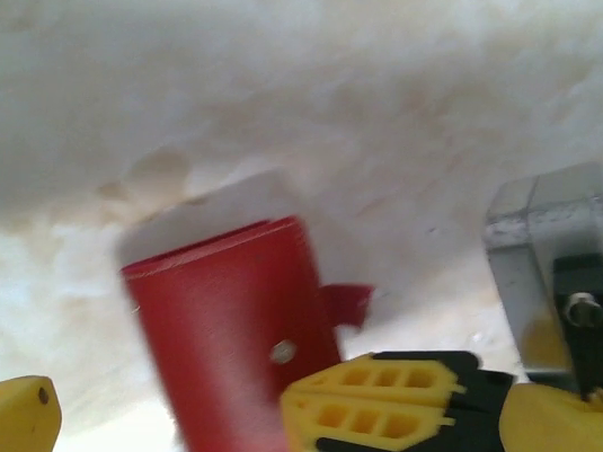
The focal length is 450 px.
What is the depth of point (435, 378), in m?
0.143
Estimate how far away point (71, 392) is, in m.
0.180
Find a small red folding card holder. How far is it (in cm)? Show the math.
Pixel: (239, 318)
Edge pixels: (165, 386), (365, 311)
Size in the image = √((365 - 165)² + (386 - 311)²) = 214 px
True size ≈ 9.1 cm
Depth = focal length · true size / size in the image = 450 · 9.1 / 214 = 19.1 cm
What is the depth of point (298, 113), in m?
0.214
